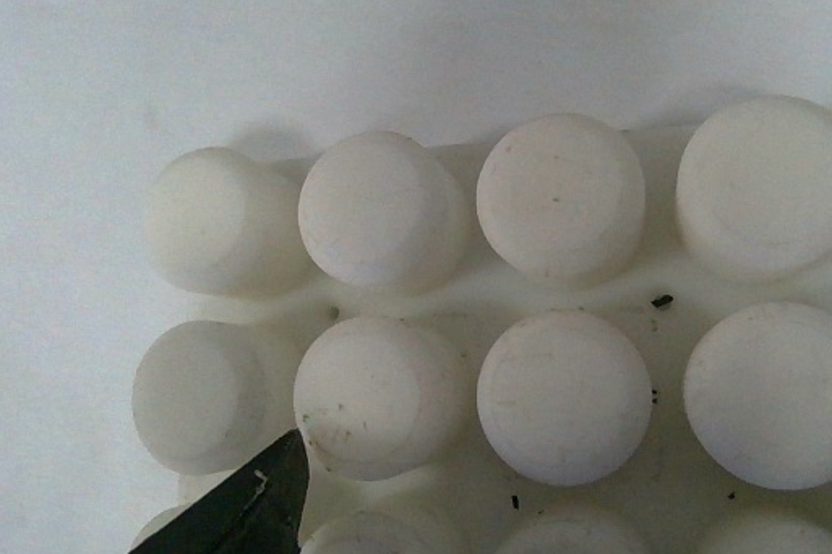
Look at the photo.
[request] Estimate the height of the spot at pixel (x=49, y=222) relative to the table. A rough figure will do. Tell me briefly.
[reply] It's 0 centimetres up.
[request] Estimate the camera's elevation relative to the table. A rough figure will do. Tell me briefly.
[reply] It's 11 centimetres up.
